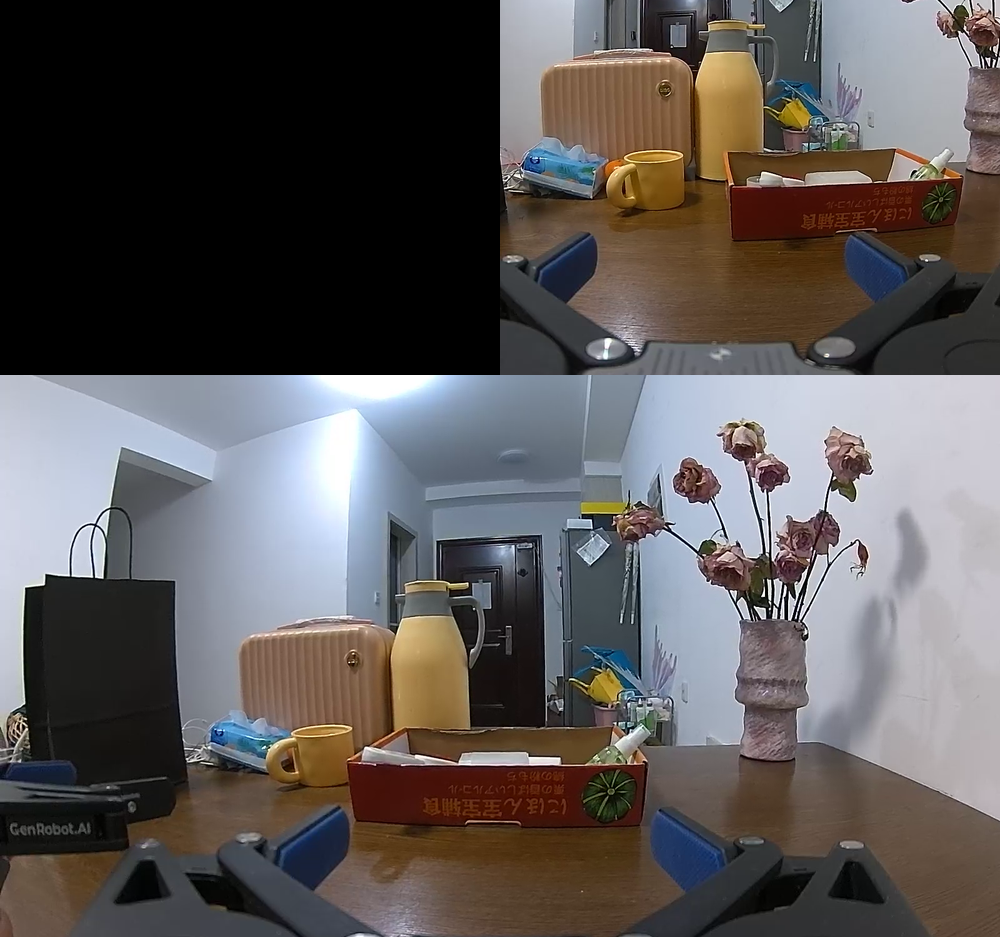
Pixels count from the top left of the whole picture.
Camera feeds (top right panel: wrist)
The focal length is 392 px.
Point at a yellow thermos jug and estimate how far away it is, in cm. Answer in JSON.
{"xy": [729, 103], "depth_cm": 73.3}
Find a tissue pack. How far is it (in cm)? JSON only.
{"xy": [565, 166], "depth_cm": 61.6}
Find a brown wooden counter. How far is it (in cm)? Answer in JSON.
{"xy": [703, 261], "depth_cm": 41.8}
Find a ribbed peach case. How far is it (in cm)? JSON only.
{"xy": [617, 103], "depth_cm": 72.2}
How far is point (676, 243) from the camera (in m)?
0.47
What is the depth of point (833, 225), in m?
0.47
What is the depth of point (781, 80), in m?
3.00
